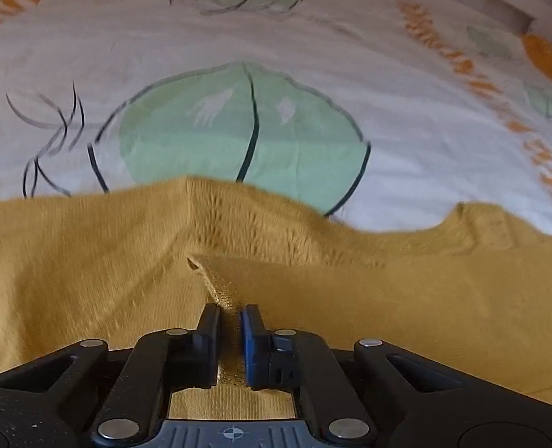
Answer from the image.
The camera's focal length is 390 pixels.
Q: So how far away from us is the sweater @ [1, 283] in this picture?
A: Roughly 171 mm.
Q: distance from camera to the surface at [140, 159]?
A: Roughly 275 mm.
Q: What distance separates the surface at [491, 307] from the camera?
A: Roughly 238 mm.
